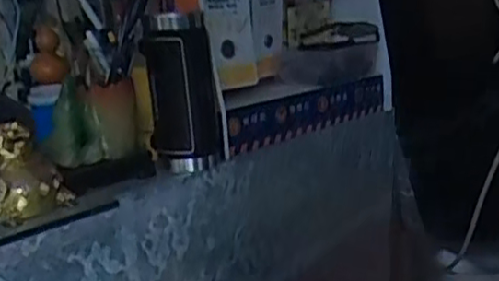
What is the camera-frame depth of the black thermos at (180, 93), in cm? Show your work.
Edges: (170, 12), (190, 172)
True size across the line of sight ≈ 15.8 cm
Size in pixels = √((190 - 170)² + (172 - 12)²) = 161 px
Focal length ≈ 690 px
Distance from the camera = focal length · true size / size in pixels = 690 · 15.8 / 161 = 67.7 cm
